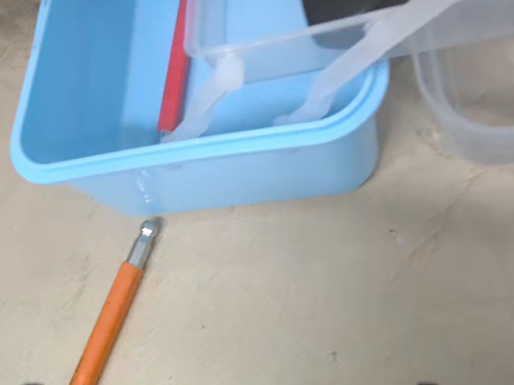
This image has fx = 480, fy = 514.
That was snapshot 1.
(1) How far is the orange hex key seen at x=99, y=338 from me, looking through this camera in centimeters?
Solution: 23.1
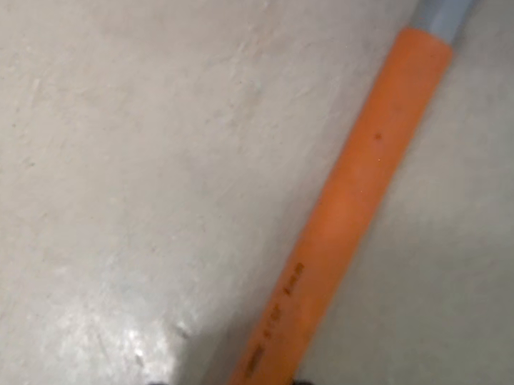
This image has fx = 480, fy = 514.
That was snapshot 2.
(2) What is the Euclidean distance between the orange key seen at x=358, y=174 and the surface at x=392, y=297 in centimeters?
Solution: 2.5
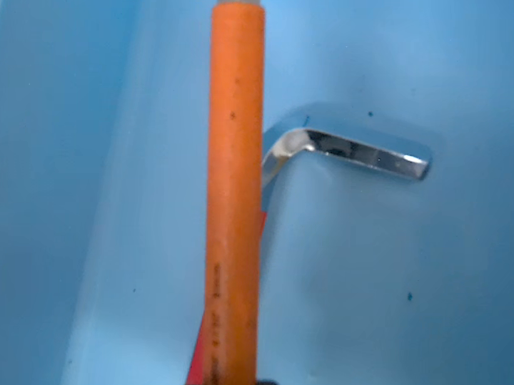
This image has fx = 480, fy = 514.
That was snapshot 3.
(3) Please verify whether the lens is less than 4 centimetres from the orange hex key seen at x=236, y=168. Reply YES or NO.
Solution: NO
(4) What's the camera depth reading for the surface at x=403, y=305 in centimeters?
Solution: 14.7
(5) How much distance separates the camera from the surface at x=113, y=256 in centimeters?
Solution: 14.8
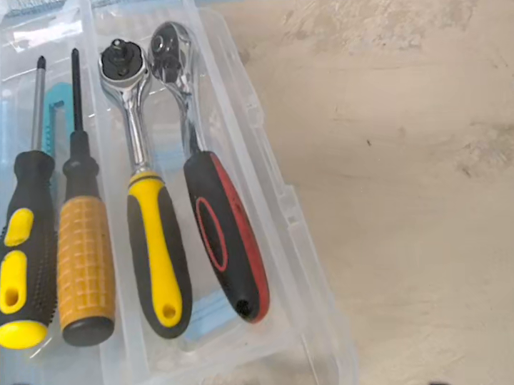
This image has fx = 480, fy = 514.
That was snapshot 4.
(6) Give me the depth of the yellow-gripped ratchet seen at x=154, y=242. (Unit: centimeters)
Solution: 19.2
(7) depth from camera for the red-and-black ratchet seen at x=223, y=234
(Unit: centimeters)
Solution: 18.8
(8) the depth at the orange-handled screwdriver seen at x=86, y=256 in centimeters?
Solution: 18.8
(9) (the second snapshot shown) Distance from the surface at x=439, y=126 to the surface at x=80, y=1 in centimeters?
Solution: 8.0
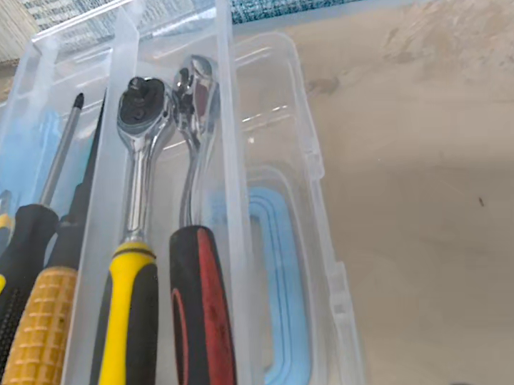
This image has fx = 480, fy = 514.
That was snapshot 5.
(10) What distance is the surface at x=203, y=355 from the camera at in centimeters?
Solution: 14.2
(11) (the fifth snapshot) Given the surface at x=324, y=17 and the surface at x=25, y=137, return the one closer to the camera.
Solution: surface at x=25, y=137
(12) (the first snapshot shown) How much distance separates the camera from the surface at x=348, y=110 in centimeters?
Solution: 15.7
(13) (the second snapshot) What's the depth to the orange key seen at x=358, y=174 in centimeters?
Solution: 9.0
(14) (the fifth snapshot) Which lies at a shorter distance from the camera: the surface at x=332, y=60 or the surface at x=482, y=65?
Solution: surface at x=482, y=65
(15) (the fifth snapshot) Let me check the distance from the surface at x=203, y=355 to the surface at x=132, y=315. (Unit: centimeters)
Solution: 3.2
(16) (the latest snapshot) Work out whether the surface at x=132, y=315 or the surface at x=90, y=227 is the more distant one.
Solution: surface at x=90, y=227
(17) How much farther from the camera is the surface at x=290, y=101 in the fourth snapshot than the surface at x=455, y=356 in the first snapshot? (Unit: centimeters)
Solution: 17.6
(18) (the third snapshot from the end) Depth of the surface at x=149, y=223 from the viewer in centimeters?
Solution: 14.9
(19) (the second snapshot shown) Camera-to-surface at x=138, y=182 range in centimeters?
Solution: 10.3
